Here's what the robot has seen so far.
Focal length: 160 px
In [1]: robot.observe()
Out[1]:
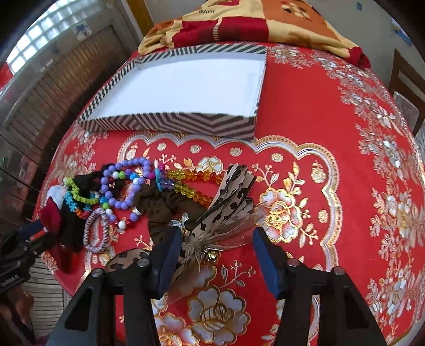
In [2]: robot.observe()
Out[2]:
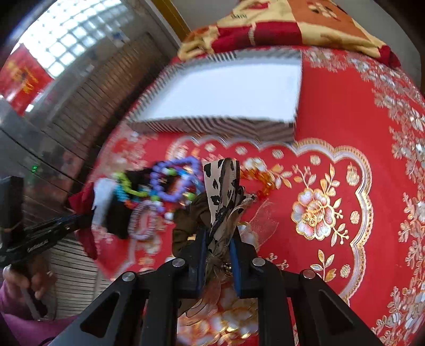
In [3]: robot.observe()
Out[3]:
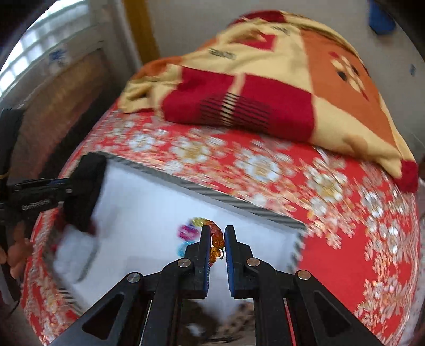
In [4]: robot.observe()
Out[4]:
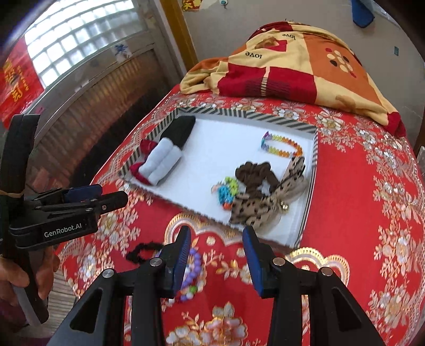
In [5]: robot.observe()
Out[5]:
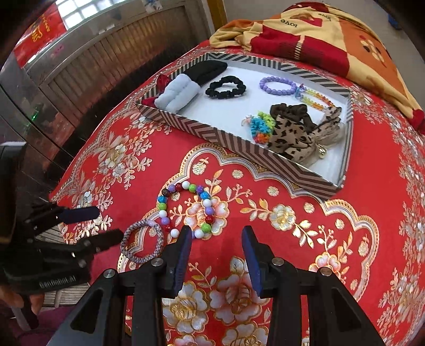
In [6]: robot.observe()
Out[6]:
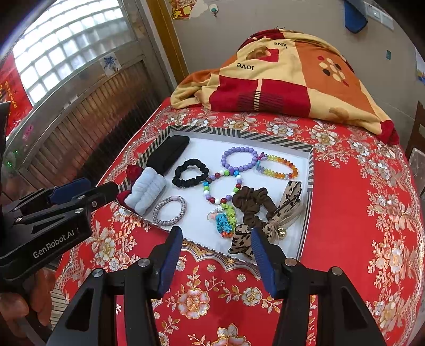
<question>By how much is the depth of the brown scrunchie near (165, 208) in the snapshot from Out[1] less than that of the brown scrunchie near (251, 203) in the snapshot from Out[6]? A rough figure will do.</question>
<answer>9 cm.</answer>
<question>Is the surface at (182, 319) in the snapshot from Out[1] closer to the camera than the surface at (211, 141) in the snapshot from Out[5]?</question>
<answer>Yes.</answer>
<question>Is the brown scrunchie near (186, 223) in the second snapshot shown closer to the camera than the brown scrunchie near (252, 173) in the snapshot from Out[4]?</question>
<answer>Yes.</answer>
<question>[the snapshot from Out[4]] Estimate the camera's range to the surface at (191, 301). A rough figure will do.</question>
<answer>18 cm.</answer>
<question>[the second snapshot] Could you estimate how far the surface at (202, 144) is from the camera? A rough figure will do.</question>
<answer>23 cm.</answer>
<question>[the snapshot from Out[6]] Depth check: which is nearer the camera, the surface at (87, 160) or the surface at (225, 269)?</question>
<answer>The surface at (225, 269).</answer>
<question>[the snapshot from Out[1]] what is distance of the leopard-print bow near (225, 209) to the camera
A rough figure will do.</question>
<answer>13 cm.</answer>
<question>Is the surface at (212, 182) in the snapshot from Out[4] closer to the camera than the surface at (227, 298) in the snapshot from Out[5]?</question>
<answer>No.</answer>
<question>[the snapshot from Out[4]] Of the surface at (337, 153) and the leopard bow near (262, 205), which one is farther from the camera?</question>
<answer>The surface at (337, 153).</answer>
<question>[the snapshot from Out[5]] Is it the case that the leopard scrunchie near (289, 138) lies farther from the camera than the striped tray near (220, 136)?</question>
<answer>No.</answer>
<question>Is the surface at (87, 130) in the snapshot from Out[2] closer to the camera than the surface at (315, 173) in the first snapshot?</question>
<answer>No.</answer>
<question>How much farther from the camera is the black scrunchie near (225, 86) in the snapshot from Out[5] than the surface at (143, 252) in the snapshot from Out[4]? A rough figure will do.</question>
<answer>4 cm.</answer>
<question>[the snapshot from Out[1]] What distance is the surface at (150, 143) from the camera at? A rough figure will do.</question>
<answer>20 cm.</answer>
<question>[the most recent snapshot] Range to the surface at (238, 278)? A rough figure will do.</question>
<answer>20 cm.</answer>
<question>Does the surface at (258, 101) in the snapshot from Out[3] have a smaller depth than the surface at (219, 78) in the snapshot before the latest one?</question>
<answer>Yes.</answer>
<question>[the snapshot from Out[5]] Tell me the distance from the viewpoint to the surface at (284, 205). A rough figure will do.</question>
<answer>16 cm.</answer>
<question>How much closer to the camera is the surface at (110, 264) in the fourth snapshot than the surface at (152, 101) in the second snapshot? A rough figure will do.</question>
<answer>11 cm.</answer>
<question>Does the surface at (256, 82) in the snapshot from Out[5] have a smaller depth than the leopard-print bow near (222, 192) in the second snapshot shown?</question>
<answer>No.</answer>
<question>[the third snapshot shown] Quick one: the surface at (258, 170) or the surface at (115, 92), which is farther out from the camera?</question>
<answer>The surface at (115, 92).</answer>
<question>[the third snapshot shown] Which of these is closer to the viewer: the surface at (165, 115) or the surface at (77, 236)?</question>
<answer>The surface at (77, 236).</answer>
